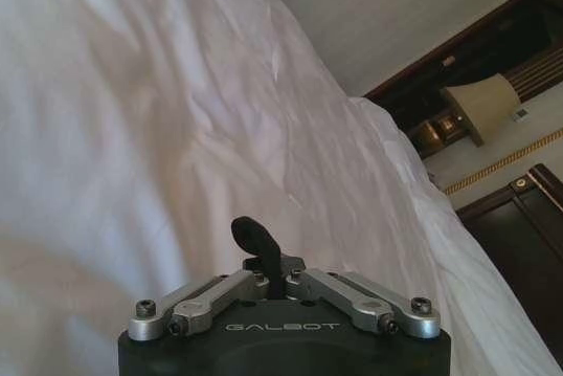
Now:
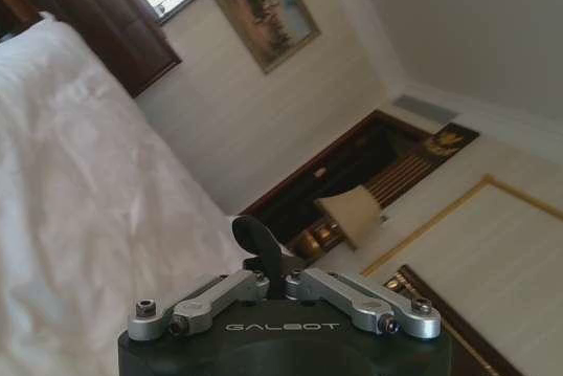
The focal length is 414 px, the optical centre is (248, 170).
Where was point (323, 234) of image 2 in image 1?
[447, 125]
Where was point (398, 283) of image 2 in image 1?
[527, 182]
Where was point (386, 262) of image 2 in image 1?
[516, 160]
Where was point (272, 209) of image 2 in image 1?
[389, 100]
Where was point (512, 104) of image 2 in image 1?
out of view
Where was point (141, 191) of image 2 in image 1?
[279, 46]
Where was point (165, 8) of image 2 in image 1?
out of view
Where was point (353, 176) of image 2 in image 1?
[490, 65]
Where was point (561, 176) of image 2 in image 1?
out of view
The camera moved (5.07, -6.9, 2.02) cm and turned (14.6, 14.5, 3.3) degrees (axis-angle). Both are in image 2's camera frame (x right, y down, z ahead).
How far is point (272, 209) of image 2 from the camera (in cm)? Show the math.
Match in image 1: (389, 100)
Lens distortion: small
Without the rotation = (389, 100) rotated by (-14.6, -14.5, -3.3) degrees = (277, 203)
Disparity in y = 203 - 209 = -6 px, too small to triangulate
Depth ≈ 395.8 cm
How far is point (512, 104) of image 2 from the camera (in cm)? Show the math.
Match in image 1: out of view, so can't triangulate
Depth ≈ 284.4 cm
